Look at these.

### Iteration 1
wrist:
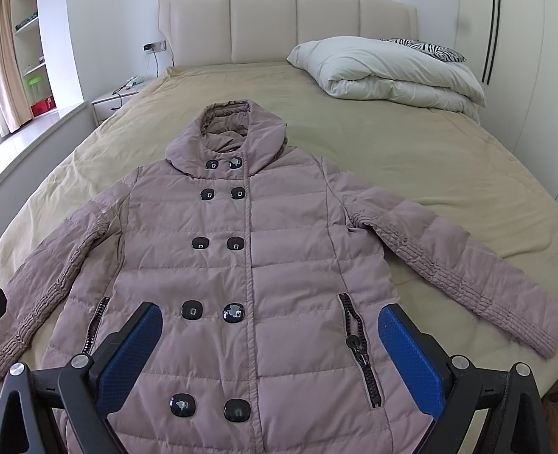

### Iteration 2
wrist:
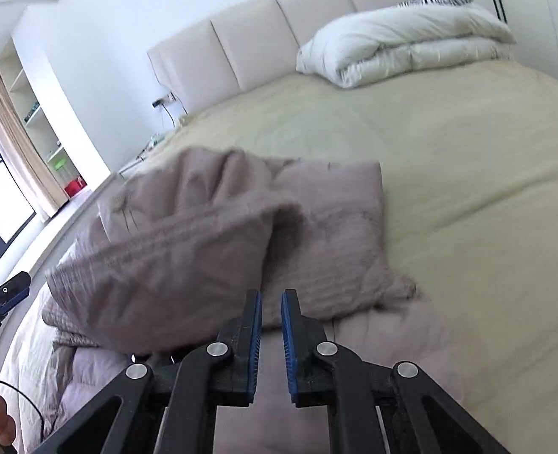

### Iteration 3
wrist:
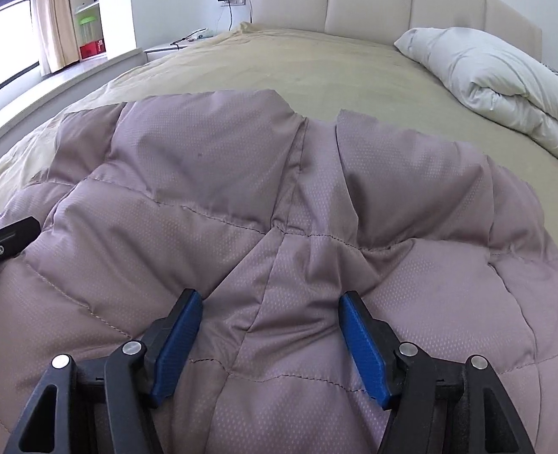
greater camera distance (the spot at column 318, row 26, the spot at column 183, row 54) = the spot at column 318, row 26
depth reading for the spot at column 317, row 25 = 1.05 meters
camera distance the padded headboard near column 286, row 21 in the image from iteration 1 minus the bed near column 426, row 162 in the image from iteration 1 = 0.78 meters
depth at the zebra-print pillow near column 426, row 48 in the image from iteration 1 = 1.03 meters
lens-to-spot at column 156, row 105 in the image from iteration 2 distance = 1.74 meters
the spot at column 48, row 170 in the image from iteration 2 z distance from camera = 1.69 meters
